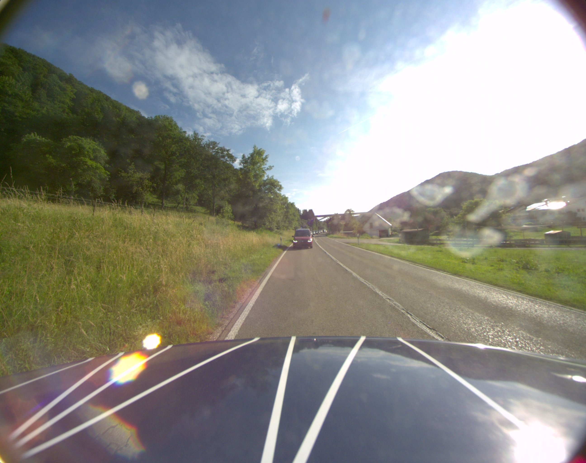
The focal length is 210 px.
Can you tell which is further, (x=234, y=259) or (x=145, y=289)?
(x=234, y=259)

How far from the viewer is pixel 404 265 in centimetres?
897

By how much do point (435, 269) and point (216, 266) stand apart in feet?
29.1

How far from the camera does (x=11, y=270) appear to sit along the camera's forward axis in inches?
169

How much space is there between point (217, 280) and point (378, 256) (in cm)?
903

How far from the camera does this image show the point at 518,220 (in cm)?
7553

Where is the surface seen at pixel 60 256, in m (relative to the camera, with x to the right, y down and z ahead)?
(-5.98, 0.59, 5.27)

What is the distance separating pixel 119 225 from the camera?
868cm

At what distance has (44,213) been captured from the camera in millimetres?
6208

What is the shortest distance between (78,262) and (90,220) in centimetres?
386

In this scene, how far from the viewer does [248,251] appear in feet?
44.2

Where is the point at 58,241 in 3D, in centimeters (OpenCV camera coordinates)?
(-615, 20, 536)

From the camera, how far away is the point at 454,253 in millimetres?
16108

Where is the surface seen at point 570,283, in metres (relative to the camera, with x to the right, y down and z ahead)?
(8.44, 1.52, 6.29)

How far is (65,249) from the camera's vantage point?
5.27 m

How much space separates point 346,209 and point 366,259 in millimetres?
51773

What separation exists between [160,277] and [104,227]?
11.4 ft

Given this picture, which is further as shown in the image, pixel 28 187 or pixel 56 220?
pixel 28 187

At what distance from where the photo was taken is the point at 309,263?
1051cm

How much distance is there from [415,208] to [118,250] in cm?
7942

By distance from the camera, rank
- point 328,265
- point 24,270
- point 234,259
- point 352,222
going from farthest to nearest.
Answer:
1. point 352,222
2. point 234,259
3. point 328,265
4. point 24,270

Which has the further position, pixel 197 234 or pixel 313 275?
pixel 197 234

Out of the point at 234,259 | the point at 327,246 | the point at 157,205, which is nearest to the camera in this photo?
the point at 234,259
